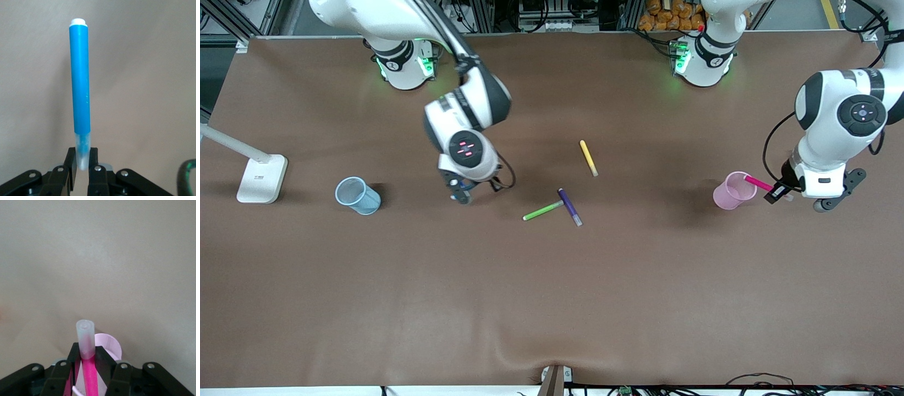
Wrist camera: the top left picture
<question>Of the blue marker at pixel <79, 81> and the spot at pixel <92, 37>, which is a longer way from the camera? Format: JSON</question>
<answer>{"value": "spot at pixel <92, 37>"}</answer>
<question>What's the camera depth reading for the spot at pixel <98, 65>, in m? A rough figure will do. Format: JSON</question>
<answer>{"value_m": 0.26}</answer>
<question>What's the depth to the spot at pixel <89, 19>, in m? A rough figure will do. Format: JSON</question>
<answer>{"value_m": 0.24}</answer>
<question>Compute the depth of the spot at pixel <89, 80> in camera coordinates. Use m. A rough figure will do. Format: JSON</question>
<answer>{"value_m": 0.26}</answer>
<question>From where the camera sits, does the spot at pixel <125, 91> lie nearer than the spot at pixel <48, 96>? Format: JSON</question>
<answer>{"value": false}</answer>
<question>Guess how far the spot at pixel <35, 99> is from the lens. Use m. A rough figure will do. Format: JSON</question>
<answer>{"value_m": 0.24}</answer>
